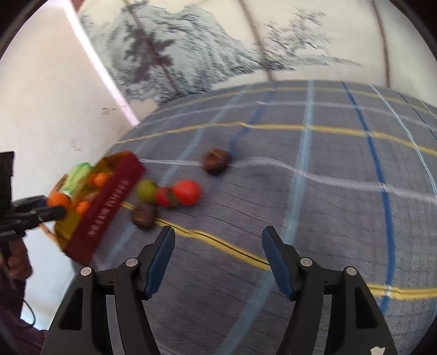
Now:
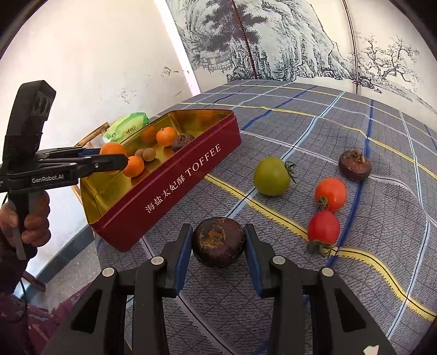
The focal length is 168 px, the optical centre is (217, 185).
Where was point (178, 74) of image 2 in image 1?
[116, 111]
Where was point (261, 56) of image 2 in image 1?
[178, 75]
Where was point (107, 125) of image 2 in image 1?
[66, 176]
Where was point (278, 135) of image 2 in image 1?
[171, 155]
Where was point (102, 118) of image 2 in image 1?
[61, 170]
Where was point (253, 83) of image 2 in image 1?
[174, 104]
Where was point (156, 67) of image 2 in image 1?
[95, 112]
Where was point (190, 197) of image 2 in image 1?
[114, 220]
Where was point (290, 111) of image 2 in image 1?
[187, 127]
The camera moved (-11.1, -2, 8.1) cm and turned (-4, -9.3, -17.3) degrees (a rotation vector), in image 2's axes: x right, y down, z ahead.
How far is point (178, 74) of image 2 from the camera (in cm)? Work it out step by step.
In image 1: (116, 111)
Lens distortion: too large to triangulate
Estimated depth: about 99.1 cm
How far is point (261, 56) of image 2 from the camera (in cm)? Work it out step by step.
In image 1: (178, 75)
Lens distortion: too large to triangulate
Estimated depth: about 59.5 cm
